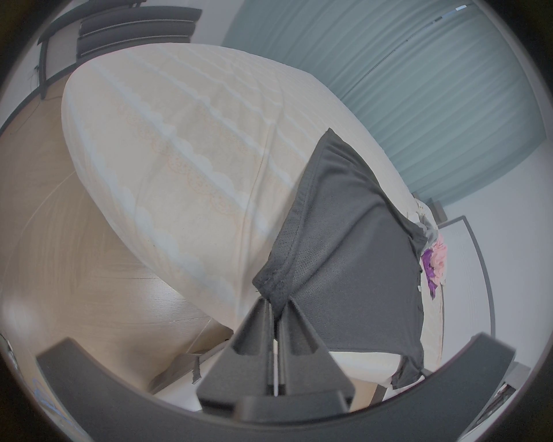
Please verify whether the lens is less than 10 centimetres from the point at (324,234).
No
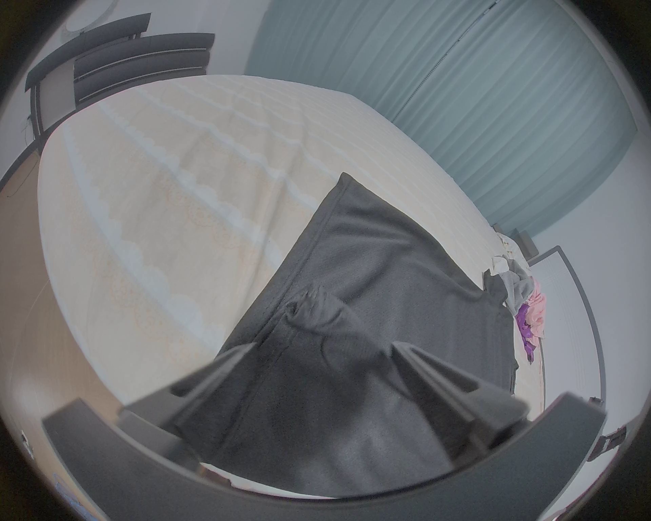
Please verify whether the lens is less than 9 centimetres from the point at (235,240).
No
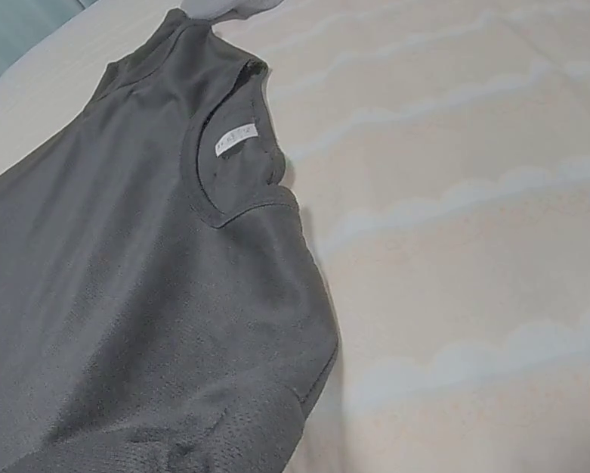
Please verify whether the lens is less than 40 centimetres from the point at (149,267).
Yes
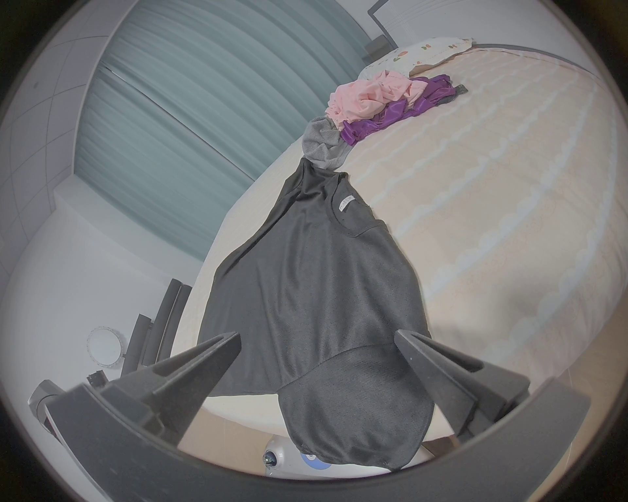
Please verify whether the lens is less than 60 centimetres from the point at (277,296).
Yes
